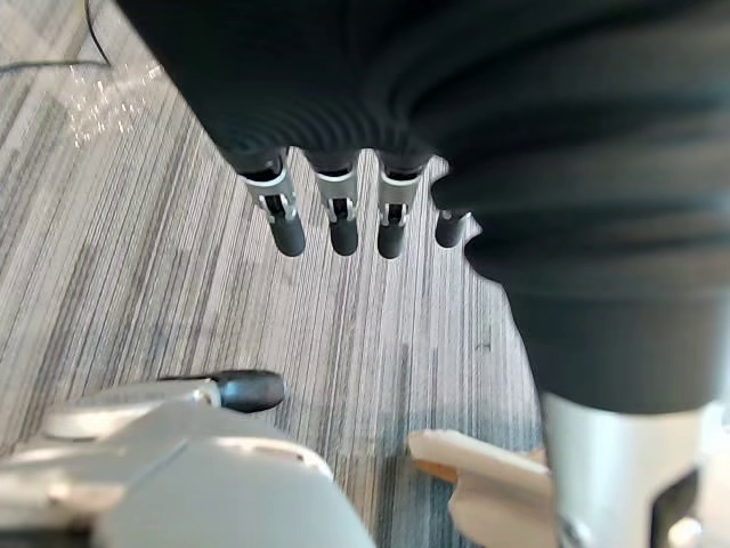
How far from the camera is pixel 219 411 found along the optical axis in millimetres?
187

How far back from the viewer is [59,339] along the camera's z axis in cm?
52.8

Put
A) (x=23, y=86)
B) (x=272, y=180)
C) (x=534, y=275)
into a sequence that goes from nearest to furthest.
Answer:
(x=534, y=275) → (x=272, y=180) → (x=23, y=86)

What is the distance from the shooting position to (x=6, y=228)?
0.529 m

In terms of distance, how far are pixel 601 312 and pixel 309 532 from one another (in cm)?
11.5

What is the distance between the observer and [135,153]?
0.614 metres

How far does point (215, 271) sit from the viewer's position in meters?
0.618

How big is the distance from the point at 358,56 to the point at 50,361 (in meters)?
0.685

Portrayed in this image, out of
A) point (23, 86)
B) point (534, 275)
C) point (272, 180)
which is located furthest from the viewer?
point (23, 86)

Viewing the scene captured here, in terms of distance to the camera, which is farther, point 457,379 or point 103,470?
point 457,379

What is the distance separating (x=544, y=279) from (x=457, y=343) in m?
0.755

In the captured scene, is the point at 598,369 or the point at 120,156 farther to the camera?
the point at 120,156

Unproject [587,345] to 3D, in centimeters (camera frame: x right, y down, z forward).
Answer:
(3.9, 1.1, 6.3)

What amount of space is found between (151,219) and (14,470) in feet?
1.852

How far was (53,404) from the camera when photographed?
1.666ft

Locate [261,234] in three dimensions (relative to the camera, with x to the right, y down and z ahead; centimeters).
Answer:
(-21.5, -9.5, 65.6)

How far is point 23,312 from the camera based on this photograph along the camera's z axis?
0.518 meters

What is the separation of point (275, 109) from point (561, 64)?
57 mm

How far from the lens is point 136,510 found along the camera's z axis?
115mm

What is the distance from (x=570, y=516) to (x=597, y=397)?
1.29 inches

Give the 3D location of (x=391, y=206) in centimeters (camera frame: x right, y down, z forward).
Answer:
(0.8, -3.7, 16.4)

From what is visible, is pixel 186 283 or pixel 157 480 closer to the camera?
pixel 157 480

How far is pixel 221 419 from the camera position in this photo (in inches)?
6.94
